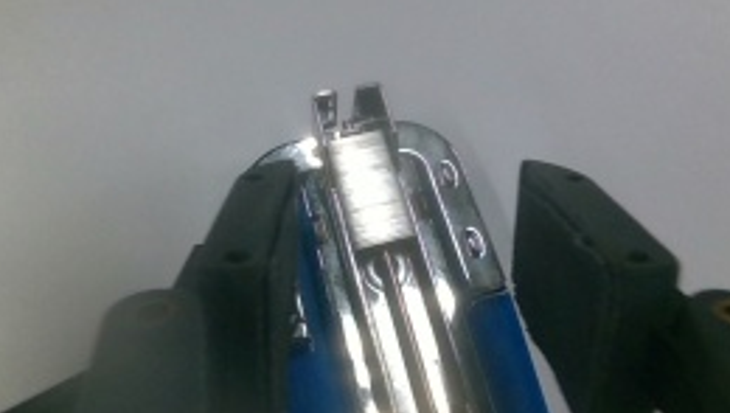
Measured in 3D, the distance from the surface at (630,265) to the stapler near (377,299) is 6 cm.
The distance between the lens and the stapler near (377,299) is 13 cm.
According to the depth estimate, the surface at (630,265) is 7 cm from the camera.
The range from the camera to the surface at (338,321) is 13 cm.
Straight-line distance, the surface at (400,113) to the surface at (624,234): 10 cm.
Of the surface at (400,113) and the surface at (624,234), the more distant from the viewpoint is the surface at (400,113).
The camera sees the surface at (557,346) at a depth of 8 cm.
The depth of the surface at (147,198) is 15 cm.
